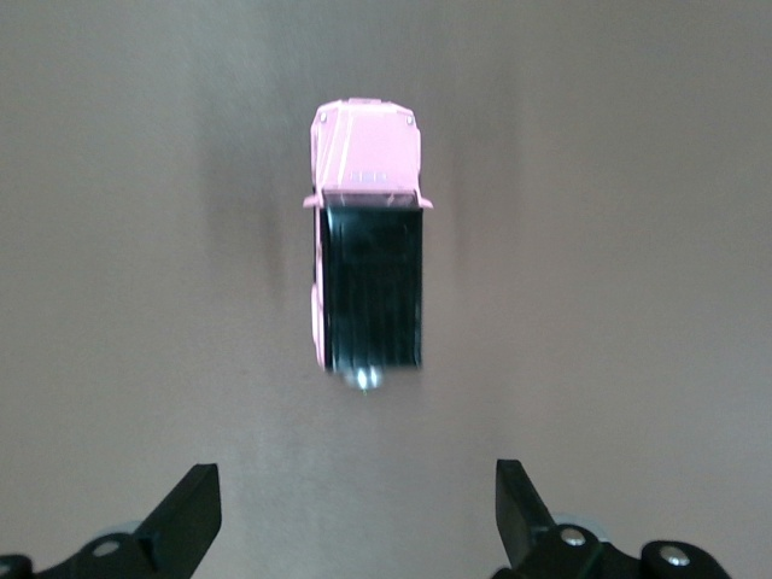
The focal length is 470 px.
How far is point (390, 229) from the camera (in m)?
0.173
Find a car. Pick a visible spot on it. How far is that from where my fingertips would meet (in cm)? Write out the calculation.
Where the fingertips would meet: pixel (360, 471), depth: about 16.4 cm
Car: pixel (368, 204), depth: about 17.2 cm
Ahead = object depth - fingertip depth = 17.2 - 16.4 = 0.8 cm
Right of the fingertips: about 0.3 cm
Down from the fingertips: about -9.5 cm
Total distance = sqrt(ahead^2 + right^2 + down^2) = sqrt(0.8^2 + 0.3^2 + (-9.5)^2) = 9.5 cm
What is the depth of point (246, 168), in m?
0.226
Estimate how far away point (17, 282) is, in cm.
21.8
